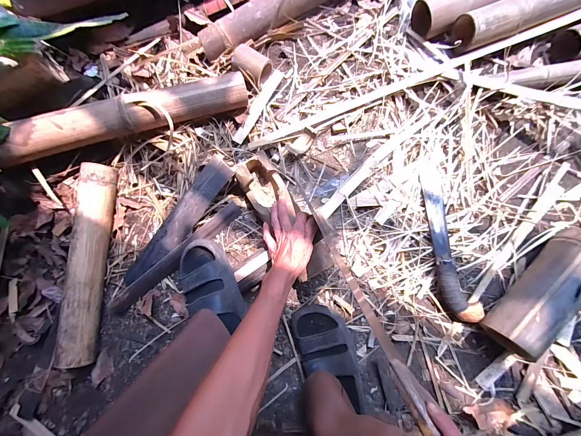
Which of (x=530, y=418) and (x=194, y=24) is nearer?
(x=530, y=418)

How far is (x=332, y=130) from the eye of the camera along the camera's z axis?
0.616 metres

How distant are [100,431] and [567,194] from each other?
861mm

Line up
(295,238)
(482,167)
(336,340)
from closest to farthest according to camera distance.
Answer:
1. (295,238)
2. (336,340)
3. (482,167)

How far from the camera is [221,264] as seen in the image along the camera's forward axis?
1.651 ft

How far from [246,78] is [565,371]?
899 mm

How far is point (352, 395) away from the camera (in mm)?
504

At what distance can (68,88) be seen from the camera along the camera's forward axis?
0.664m

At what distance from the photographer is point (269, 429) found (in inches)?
21.04

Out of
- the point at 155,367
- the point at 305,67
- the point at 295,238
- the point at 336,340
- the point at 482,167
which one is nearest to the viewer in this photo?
the point at 155,367

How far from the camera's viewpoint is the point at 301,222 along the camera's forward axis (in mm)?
486

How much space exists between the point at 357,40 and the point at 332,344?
0.698 metres

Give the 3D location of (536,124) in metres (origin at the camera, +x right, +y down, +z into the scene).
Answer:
(0.548, -0.208, 0.581)

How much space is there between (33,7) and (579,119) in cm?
123.6

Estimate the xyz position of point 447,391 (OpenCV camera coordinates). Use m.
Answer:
(0.317, 0.352, 0.528)

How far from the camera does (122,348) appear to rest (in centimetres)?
59.0

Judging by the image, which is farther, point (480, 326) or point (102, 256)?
point (102, 256)

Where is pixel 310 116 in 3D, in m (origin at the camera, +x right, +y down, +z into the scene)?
(0.048, -0.245, 0.630)

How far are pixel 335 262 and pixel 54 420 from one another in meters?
0.737

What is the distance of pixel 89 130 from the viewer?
552 millimetres

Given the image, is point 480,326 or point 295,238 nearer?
point 295,238

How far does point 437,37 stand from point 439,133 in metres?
0.242

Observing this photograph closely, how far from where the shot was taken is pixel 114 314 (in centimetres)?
60.6
